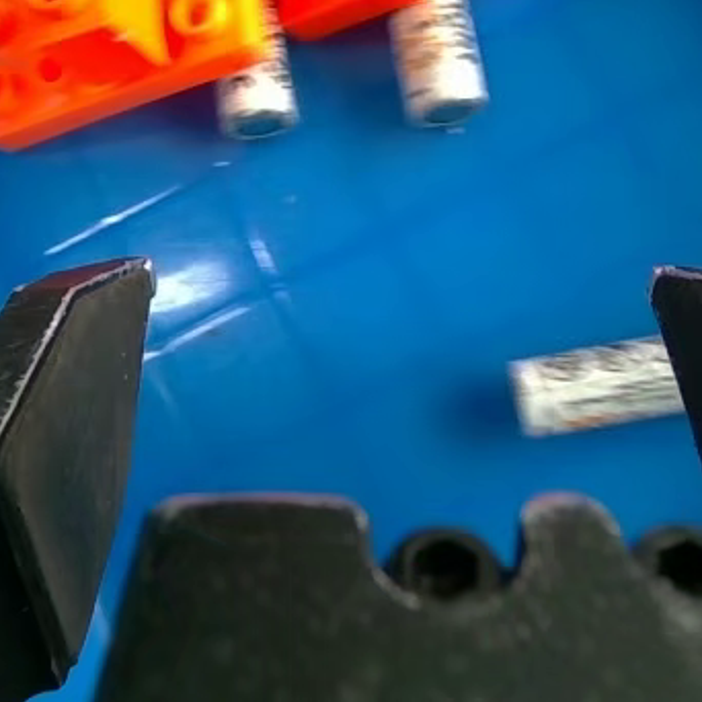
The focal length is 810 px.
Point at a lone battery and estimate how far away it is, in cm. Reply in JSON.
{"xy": [596, 386], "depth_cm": 13.6}
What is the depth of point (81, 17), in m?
0.130
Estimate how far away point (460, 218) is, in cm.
15.6
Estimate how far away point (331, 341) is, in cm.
15.4
